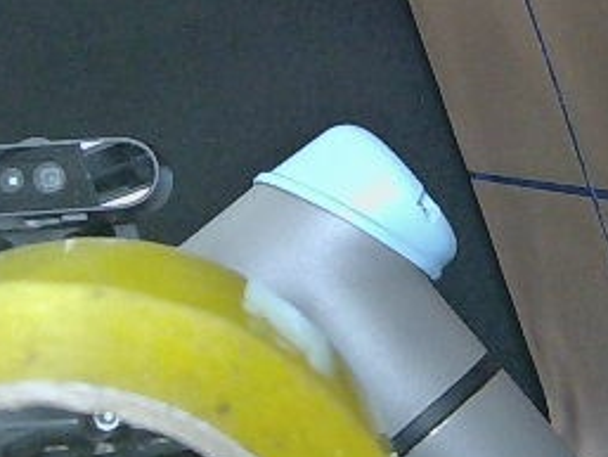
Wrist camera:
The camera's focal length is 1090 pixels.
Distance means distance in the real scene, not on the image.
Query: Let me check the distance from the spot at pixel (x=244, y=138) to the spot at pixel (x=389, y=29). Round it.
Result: 0.2 m.
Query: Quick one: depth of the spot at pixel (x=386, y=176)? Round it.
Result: 0.4 m.
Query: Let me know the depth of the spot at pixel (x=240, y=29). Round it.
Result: 1.4 m.
